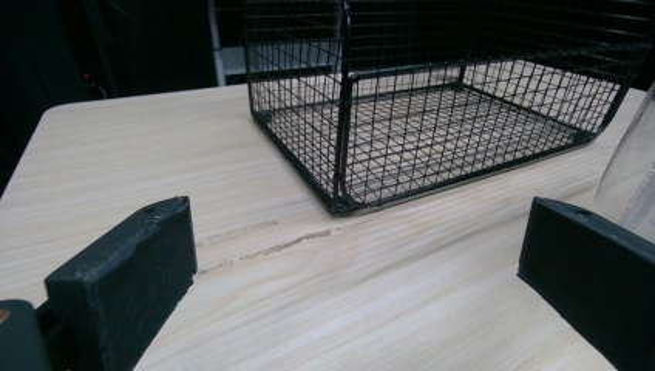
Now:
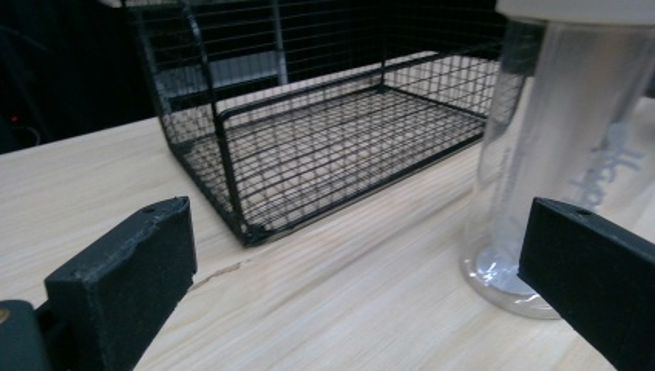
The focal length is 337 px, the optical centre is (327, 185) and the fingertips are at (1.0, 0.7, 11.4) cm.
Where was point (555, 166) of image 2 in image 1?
out of view
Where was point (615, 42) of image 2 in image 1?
out of view
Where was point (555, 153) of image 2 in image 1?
out of view
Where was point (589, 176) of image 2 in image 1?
out of view
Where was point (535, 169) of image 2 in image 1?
out of view
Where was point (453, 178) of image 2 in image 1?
[543, 183]
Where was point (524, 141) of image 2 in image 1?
out of view
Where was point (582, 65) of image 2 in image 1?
out of view
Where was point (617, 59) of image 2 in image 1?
out of view
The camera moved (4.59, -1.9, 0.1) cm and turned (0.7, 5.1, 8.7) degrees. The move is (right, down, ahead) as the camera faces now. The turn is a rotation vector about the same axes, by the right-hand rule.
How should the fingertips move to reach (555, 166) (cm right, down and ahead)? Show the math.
Same point in image 1: out of view, so can't triangulate
Depth ≈ 13.5 cm
Right of the camera = (x - centre x) × depth / focal length = (555 - 327) × 13.5 / 337 = 9.1 cm
Down from the camera = (y - centre y) × depth / focal length = (166 - 185) × 13.5 / 337 = -0.8 cm
From the fingertips = (right, down, depth) - fingertips = (9.1, -0.8, 13.5) - (1.0, 0.7, 11.4) = (8.1, -1.5, 2.1) cm
Is that point where the fingertips would close? no
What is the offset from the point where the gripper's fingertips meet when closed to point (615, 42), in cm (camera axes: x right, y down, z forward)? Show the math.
Same point in image 1: out of view, so can't triangulate
Depth ≈ 10.6 cm
Right of the camera ≈ 9.2 cm
Down from the camera ≈ -4.6 cm
From the fingertips = (right, down, depth) - fingertips = (9.2, -4.6, 10.6) - (1.0, 0.7, 11.4) = (8.2, -5.3, -0.8) cm
Is that point where the fingertips would close? no
